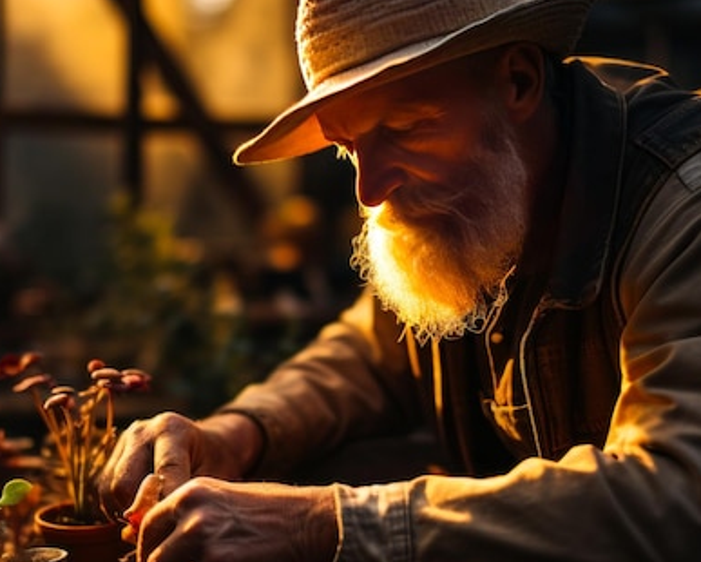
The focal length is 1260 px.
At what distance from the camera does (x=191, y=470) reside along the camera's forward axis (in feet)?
8.09

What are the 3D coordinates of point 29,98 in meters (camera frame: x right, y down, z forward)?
(-2.56, -1.45, 10.02)

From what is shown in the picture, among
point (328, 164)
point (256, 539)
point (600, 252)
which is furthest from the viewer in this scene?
point (328, 164)

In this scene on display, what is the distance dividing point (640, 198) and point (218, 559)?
1.00 m

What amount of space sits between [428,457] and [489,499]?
122 cm

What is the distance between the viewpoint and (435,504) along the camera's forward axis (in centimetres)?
195

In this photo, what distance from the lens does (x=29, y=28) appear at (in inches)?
387

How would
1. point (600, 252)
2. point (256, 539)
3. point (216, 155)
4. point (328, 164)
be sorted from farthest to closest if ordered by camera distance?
point (328, 164) > point (216, 155) > point (600, 252) > point (256, 539)

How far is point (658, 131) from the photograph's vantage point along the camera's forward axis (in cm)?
237

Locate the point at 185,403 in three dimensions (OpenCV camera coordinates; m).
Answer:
(-0.59, 0.44, 4.46)

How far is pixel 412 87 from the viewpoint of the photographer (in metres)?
2.33

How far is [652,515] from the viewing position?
187 cm

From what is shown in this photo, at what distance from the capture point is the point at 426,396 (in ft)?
9.71

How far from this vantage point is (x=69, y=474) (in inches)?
95.8

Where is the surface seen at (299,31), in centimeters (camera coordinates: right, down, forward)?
(-10, -48, 244)

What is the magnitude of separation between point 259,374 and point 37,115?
418 centimetres

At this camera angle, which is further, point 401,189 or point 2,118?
point 2,118

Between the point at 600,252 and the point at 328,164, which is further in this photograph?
the point at 328,164

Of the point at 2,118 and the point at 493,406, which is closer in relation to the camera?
the point at 493,406

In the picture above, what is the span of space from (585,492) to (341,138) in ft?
2.87

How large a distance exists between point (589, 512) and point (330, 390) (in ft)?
3.82

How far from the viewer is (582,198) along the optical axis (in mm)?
2342

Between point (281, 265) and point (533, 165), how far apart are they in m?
5.10
